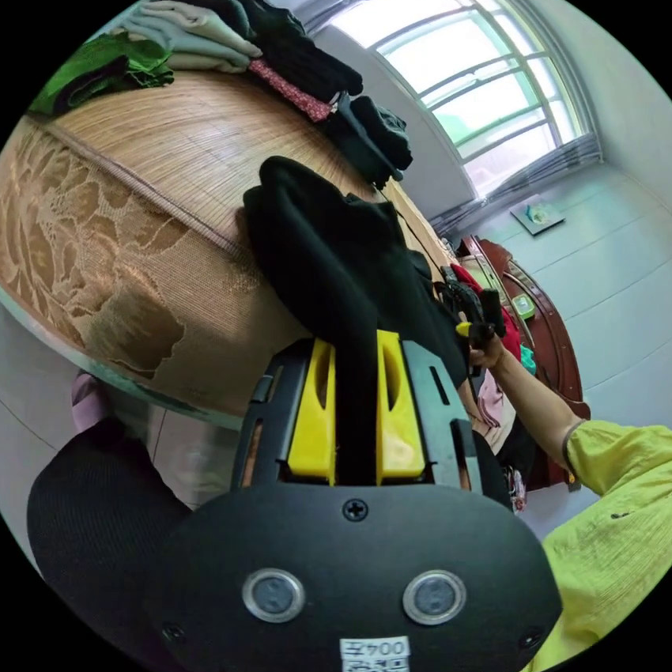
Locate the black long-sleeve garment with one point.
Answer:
(344, 282)

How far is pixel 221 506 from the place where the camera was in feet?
0.15

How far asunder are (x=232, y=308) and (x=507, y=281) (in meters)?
2.73

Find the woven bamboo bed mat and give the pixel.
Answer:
(178,140)

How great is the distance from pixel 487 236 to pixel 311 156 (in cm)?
313.5

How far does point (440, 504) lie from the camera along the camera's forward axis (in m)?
0.04

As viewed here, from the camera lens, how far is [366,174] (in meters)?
0.78

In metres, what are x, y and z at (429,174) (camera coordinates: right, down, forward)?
(1.183, -2.132, 2.302)

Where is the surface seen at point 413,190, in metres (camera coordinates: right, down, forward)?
(1.005, -1.969, 2.524)

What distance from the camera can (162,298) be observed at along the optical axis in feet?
0.57

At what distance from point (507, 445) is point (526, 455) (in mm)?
235

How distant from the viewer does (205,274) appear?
0.618 feet

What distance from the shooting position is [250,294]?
0.21m

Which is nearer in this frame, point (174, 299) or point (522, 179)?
point (174, 299)

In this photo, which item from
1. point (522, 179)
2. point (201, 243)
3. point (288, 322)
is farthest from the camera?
point (522, 179)

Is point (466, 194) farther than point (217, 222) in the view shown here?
Yes

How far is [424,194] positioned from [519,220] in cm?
139.2

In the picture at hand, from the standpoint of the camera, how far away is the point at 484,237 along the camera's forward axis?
254.1cm

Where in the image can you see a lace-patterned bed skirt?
(83, 266)

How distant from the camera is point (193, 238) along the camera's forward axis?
174 mm
